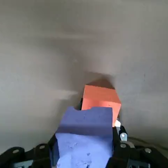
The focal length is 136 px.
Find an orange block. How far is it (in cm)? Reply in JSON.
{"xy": [100, 98], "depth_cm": 20.2}
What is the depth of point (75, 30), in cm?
22.9
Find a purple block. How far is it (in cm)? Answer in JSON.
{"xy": [84, 134], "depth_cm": 12.5}
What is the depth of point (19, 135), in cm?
30.0
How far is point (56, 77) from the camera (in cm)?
25.6
